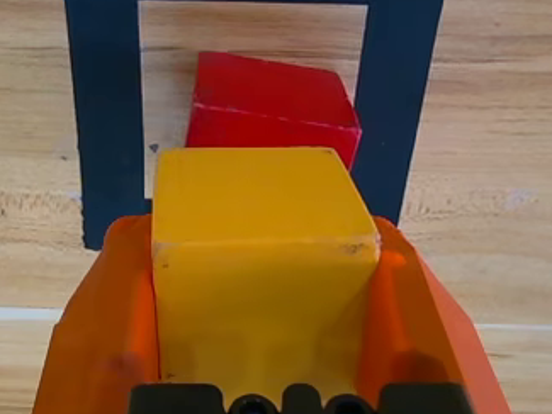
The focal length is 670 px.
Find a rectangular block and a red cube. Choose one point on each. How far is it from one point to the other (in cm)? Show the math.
Rectangular block: at (265, 246), depth ≈ 11.7 cm
Red cube: at (250, 102), depth ≈ 15.9 cm
Offset across the image ≈ 3.2 cm
Depth offset = 15.9 - 11.7 = 4.2 cm
Straight-line distance = √(offset across the image² + depth offset²) = √(3.2² + 4.2²) = 5.3 cm
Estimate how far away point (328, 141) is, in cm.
15.7
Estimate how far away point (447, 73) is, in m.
0.19
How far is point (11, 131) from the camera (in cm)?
20.0
